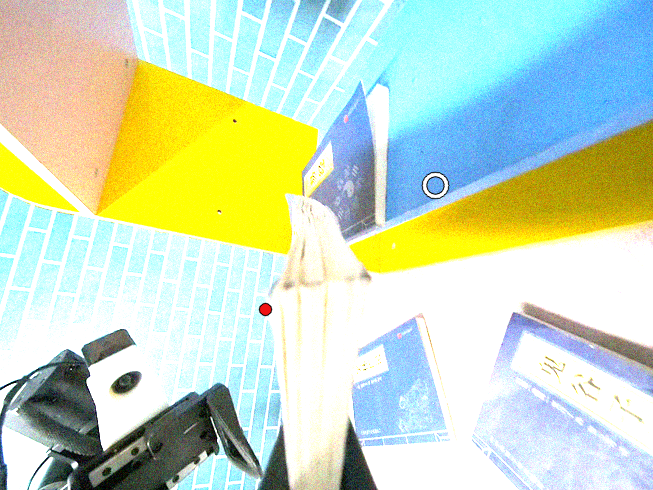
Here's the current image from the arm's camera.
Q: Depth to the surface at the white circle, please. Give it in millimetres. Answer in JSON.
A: {"answer_mm": 195}
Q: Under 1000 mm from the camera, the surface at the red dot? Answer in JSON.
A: {"answer": true}
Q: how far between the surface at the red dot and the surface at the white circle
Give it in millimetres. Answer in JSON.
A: {"answer_mm": 684}
